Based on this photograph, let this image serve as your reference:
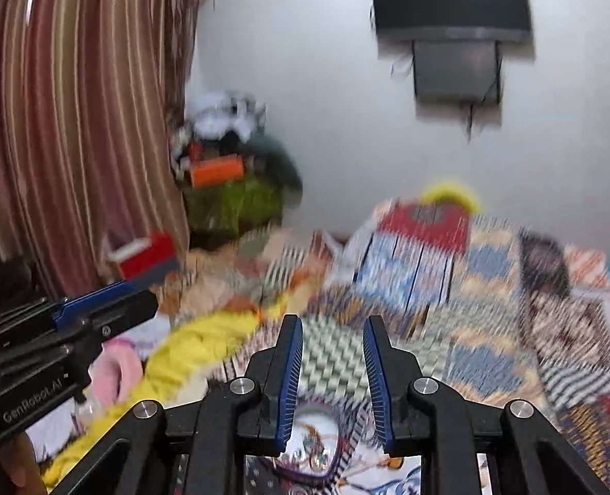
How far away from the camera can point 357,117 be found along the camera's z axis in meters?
1.534

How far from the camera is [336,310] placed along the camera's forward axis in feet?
2.055

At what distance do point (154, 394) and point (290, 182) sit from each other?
1.493m

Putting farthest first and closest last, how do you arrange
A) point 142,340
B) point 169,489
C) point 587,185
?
point 587,185 → point 142,340 → point 169,489

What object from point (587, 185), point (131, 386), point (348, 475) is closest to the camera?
point (348, 475)

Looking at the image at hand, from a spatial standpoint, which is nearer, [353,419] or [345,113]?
[353,419]

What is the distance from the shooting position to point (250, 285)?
101.8 cm

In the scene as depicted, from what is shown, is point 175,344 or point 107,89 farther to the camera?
point 107,89

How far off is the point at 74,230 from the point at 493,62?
2.167 metres

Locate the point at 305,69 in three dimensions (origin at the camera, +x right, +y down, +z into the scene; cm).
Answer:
(-1.4, -98.2, 156.4)

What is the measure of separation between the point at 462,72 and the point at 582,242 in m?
0.997

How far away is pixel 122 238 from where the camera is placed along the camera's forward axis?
65.16 inches

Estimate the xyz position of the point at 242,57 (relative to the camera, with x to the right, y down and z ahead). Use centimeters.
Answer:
(-41.4, -119.8, 174.0)

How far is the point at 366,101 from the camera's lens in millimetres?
1470

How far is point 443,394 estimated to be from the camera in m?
0.070

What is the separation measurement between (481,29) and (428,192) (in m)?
0.857

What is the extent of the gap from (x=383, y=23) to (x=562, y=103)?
0.906 meters

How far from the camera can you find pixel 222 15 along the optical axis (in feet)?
5.537

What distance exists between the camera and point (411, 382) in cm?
7.6

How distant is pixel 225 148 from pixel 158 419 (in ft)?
5.501

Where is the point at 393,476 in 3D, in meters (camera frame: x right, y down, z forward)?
(0.091, 0.249, 0.270)

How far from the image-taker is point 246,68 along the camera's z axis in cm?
175.9

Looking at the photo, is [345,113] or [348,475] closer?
[348,475]
